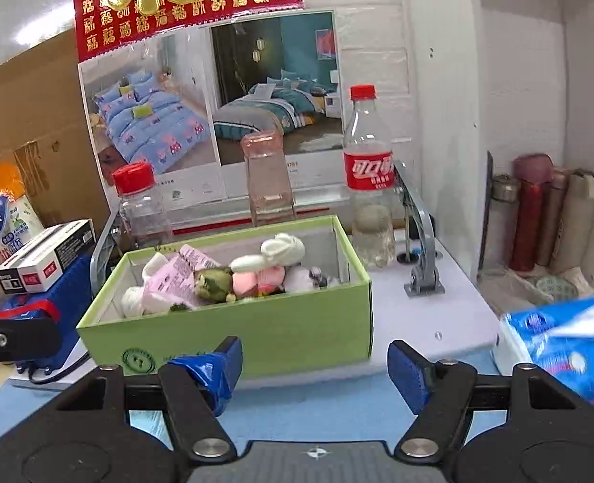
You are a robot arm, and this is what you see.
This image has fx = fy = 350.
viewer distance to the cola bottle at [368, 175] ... 40.7 centimetres
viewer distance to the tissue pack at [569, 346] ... 22.4 centimetres
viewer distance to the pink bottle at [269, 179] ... 42.9 centimetres
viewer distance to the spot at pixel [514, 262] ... 59.0 centimetres
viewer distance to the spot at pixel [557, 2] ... 40.6 centimetres
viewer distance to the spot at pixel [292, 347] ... 30.7 centimetres
